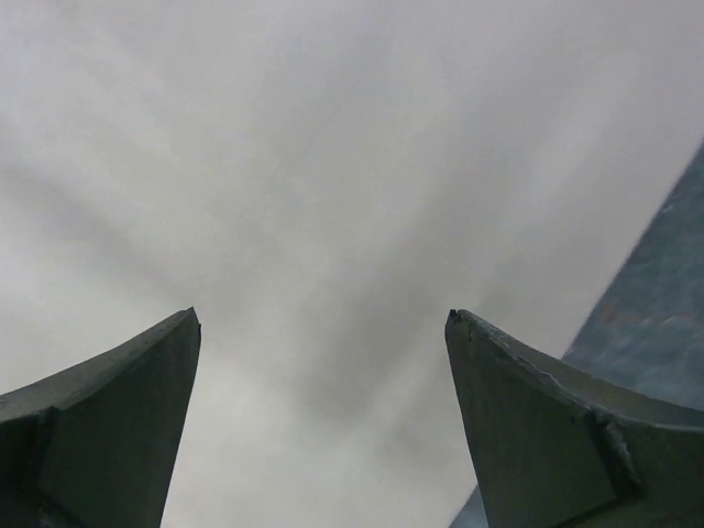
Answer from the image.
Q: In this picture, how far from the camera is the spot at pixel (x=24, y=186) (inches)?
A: 9 inches
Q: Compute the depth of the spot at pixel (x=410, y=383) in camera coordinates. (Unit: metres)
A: 0.23 metres
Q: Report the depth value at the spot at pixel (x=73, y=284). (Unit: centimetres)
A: 23 centimetres
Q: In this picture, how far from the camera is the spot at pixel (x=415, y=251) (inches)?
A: 9 inches
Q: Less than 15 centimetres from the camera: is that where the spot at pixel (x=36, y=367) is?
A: no
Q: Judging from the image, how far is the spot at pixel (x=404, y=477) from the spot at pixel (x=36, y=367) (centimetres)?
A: 19 centimetres
